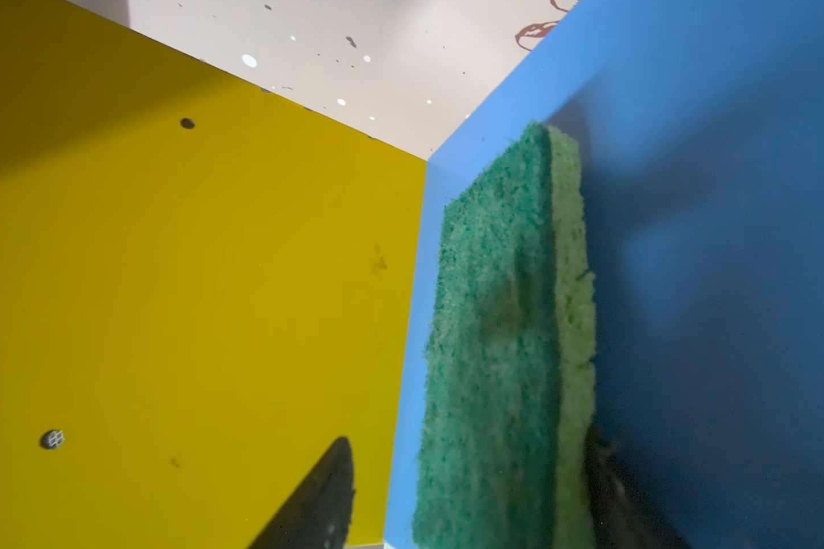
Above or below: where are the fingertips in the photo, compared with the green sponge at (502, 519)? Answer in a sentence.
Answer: The fingertips appear above the green sponge at (502, 519) in the photo.
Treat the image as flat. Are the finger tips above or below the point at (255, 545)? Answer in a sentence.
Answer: In the image, the finger tips are above the point at (255, 545).
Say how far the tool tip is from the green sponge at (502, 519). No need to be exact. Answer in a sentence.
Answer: The straight-line distance between the gripper tips and the green sponge is 17 millimetres.
